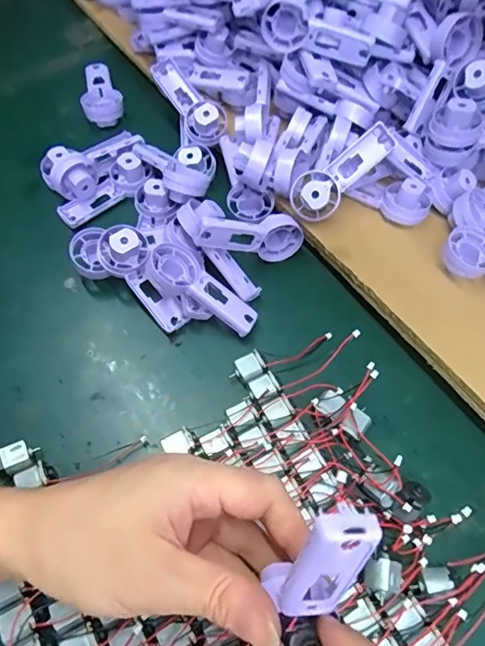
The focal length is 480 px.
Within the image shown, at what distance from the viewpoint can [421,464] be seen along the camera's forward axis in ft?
1.086

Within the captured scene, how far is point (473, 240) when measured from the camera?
1.221 feet

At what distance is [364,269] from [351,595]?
0.225 m

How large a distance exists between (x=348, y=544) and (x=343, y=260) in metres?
0.252

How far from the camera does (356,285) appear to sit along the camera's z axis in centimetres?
37.6

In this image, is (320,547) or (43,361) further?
(43,361)

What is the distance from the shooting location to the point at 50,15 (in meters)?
0.612

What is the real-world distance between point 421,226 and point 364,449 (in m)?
0.194

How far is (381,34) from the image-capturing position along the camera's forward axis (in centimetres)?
39.7

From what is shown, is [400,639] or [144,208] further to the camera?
[144,208]

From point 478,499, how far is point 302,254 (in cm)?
22.6

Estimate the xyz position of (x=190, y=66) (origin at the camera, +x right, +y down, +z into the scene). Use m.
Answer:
(-0.052, -0.257, 0.479)

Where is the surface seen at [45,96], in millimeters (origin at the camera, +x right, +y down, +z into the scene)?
(-217, -249, 527)

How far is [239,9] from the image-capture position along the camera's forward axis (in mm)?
388

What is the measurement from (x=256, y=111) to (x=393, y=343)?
8.87 inches

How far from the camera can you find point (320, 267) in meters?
0.402

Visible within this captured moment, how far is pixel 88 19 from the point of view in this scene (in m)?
0.593

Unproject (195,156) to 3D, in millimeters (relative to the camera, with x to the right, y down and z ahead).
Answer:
(-42, -150, 431)

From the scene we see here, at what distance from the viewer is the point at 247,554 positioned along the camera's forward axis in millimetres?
242

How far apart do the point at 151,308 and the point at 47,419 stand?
111 millimetres

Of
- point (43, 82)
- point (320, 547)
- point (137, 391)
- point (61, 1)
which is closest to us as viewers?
point (320, 547)

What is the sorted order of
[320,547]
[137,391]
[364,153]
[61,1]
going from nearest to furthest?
[320,547]
[137,391]
[364,153]
[61,1]
